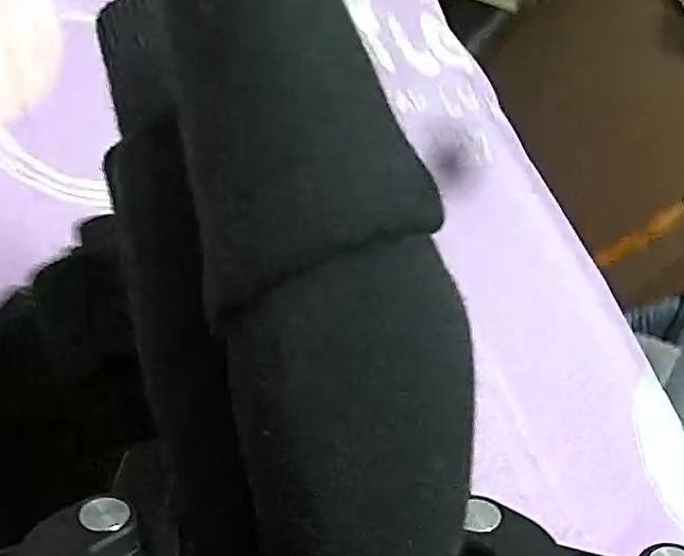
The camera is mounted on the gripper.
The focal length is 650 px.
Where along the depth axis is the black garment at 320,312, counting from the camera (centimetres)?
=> 6.9
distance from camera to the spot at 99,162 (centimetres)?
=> 31.6
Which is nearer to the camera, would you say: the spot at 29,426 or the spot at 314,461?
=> spot at 314,461
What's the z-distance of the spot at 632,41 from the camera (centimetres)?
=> 146.4
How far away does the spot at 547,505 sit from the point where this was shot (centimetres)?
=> 36.3
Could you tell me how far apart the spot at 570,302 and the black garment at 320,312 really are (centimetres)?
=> 46.5
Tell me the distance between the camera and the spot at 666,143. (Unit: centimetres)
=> 142.6
